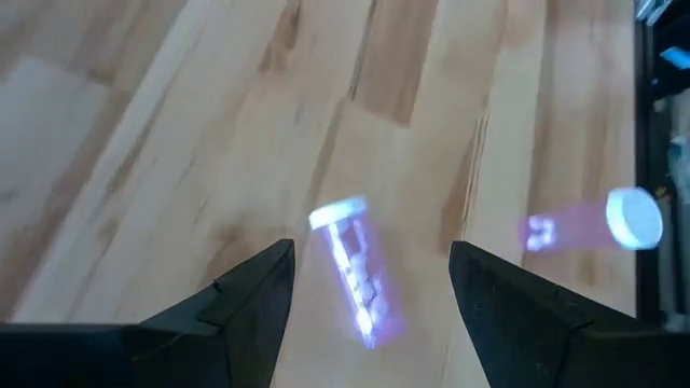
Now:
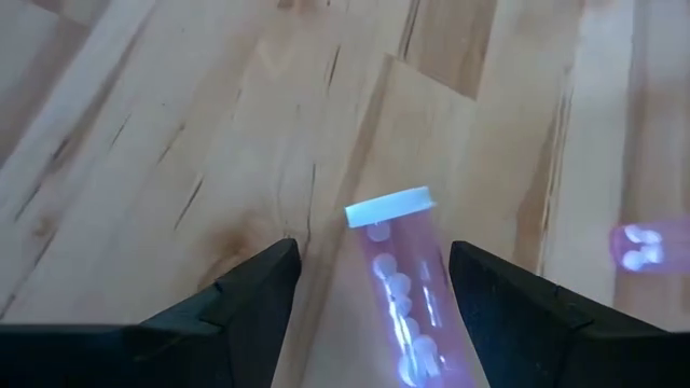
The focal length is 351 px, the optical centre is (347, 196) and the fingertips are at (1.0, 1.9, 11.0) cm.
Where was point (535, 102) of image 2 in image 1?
[457, 124]
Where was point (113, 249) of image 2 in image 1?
[153, 242]
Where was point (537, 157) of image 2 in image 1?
[458, 165]
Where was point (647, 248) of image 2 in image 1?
[543, 233]
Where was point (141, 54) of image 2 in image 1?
[166, 111]
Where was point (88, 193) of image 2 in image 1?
[136, 205]
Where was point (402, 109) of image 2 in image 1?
[352, 137]
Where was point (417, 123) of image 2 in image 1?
[363, 146]
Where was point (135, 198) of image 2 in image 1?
[166, 208]
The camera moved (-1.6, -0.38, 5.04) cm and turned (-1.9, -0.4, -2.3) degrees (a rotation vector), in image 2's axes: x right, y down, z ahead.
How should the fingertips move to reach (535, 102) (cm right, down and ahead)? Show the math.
In image 1: (457, 124)
Lens distortion: small
With the camera's turn undone = (457, 124) rotated by (1.9, 0.4, 2.3) degrees = (464, 116)
Parallax in x = 464 - 535 = -71 px
Pixels from centre = 464 - 347 = 117 px
Depth = (focal length * move right - pixels from centre * move ahead) / parallax = (351 * (-1.6) - 117 * 5.04) / (-71) = (-561.6 - 589.68) / (-71) = -1151.28 / (-71) = 16.2 cm
Right of the camera = (x - centre x) * depth / focal length = (535 - 347) * 16.2 / 351 = 8.7 cm
Down from the camera = (y - centre y) * depth / focal length = (102 - 196) * 16.2 / 351 = -4.3 cm
From the fingertips = (right, down, depth) - fingertips = (8.7, -4.3, 16.2) - (1.0, 1.9, 11.0) = (7.7, -6.2, 5.2) cm
Between the fingers? no
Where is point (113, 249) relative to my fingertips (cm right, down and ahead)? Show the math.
In image 1: (153, 242)
Lens distortion: small
With the camera's turn undone = (153, 242) rotated by (1.9, 0.4, 2.3) degrees = (155, 222)
Parallax in x = 155 - 113 = 42 px
Pixels from centre = 155 - 347 = -192 px
Depth = (focal length * move right - pixels from centre * move ahead) / parallax = (351 * (-1.6) - (-192) * 5.04) / 42 = (-561.6 - (-967.68)) / 42 = 406.08 / 42 = 9.7 cm
Right of the camera = (x - centre x) * depth / focal length = (113 - 347) * 9.7 / 351 = -6.5 cm
Down from the camera = (y - centre y) * depth / focal length = (249 - 196) * 9.7 / 351 = 1.5 cm
From the fingertips = (right, down, depth) - fingertips = (-6.5, 1.5, 9.7) - (1.0, 1.9, 11.0) = (-7.5, -0.4, -1.3) cm
Between the fingers? no
